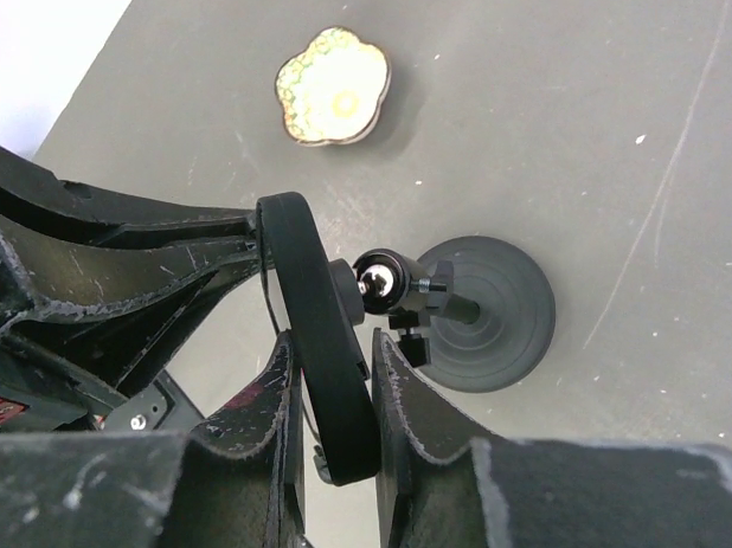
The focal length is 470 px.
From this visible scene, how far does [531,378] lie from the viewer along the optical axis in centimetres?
33.5

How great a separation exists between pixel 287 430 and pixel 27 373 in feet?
0.159

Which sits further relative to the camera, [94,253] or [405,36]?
[405,36]

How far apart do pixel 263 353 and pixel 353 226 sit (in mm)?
137

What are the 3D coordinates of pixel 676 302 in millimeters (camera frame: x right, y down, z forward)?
(208, 19, 310)

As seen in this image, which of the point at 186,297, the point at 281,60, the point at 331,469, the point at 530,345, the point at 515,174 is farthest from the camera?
the point at 281,60

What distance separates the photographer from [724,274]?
0.993 ft

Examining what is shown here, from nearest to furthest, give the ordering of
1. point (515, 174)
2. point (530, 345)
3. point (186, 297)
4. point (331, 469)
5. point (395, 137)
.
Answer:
point (331, 469), point (186, 297), point (530, 345), point (515, 174), point (395, 137)

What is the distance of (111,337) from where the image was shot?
0.136m

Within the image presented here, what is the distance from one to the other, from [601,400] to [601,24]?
27.4cm

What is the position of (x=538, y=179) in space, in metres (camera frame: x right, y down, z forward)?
(0.129, -0.071, 0.347)

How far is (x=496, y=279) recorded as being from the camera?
1.110 feet

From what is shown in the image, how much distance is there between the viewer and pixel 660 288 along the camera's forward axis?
12.36 inches

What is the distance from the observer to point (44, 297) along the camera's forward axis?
0.077 meters

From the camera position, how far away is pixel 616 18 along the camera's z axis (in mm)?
340

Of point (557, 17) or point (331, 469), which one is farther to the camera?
point (557, 17)

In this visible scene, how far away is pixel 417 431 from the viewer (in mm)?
74

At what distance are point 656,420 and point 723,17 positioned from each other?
27.8 cm

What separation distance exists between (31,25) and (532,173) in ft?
1.795

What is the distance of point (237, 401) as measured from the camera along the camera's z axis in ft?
0.290

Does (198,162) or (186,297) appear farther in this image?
(198,162)

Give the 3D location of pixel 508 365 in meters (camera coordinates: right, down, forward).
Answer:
(0.102, 0.065, 0.330)

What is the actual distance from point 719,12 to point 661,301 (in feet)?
0.662
